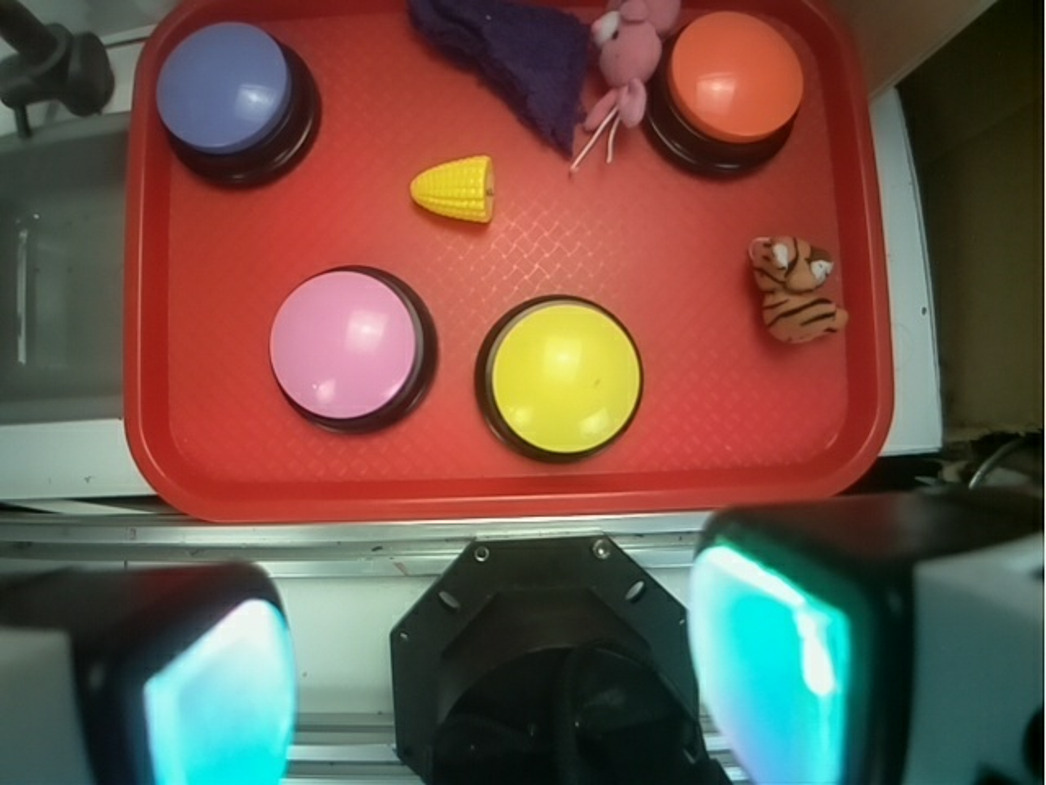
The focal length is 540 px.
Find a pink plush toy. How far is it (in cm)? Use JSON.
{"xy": [621, 56], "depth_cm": 26.6}
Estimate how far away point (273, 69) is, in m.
0.26
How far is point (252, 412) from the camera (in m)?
0.28
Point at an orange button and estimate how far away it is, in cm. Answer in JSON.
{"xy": [736, 79], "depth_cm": 25.7}
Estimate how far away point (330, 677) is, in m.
0.28
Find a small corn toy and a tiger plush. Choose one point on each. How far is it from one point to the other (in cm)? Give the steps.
Small corn toy: at (455, 187), depth: about 26.1 cm
Tiger plush: at (796, 293), depth: about 25.7 cm
Difference in the image plane: about 17.4 cm
Depth difference = 26.1 - 25.7 = 0.4 cm
Total distance = sqrt(difference in the image plane^2 + depth difference^2) = sqrt(17.4^2 + 0.4^2) = 17.4 cm
